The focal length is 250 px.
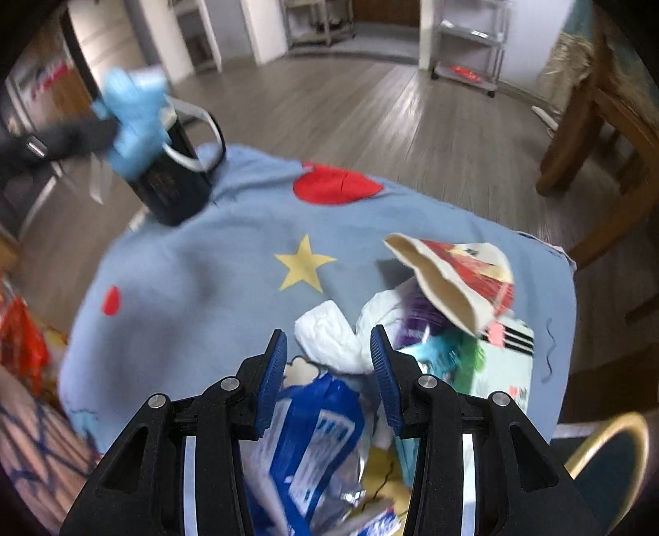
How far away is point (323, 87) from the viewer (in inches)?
36.04

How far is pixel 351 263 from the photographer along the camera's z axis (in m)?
0.21

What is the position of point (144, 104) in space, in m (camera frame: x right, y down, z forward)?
(-0.076, -0.069, 0.065)

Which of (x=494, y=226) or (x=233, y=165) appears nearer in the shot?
(x=494, y=226)

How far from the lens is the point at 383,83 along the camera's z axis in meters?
0.90

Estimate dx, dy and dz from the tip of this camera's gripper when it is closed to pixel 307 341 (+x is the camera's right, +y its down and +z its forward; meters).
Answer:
(-0.017, 0.012, 0.046)

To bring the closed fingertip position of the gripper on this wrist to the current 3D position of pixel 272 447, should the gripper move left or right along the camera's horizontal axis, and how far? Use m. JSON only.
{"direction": "left", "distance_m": 0.032}

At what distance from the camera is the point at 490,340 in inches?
5.00

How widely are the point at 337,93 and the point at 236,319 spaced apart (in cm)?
102.9

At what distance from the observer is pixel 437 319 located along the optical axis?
0.14 meters

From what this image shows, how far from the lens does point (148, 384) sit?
6.73 inches

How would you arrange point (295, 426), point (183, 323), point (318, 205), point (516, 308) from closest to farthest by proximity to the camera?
point (295, 426), point (516, 308), point (183, 323), point (318, 205)

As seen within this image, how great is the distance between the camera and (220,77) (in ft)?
4.41

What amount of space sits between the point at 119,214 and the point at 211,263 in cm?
85.8

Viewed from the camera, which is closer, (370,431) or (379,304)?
(370,431)

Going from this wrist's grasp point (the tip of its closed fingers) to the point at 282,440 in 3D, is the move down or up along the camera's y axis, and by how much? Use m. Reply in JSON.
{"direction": "down", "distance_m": 0.053}

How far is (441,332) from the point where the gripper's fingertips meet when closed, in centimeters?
6.7

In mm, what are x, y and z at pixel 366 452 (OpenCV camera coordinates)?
(20, 101, 116)

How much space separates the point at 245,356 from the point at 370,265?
0.12 metres

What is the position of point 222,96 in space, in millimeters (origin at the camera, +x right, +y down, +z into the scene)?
(-593, -971, 1060)

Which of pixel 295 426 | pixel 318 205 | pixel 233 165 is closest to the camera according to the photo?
pixel 295 426

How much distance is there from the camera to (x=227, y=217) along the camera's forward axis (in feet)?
0.79

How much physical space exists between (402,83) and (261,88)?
0.70 metres

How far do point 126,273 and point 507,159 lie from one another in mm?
956

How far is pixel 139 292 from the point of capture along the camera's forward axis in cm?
21.4

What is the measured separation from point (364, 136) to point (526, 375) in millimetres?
732

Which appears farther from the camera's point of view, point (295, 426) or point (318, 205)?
point (318, 205)
